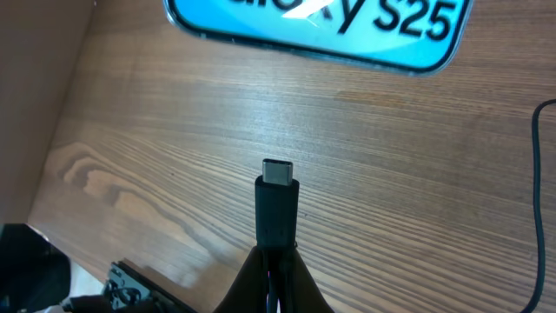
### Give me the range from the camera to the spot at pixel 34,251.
Roughly 1.774 metres.

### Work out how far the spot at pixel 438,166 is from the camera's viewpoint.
Roughly 0.308 metres.

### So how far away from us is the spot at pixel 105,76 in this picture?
Roughly 0.657 metres.

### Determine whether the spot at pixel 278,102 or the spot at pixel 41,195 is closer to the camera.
The spot at pixel 278,102.

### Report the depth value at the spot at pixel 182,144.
Roughly 0.496 metres.

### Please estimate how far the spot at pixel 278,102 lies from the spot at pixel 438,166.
Roughly 0.227 metres.

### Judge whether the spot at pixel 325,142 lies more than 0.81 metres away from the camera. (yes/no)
No.

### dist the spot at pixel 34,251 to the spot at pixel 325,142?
Roughly 2.215 metres.

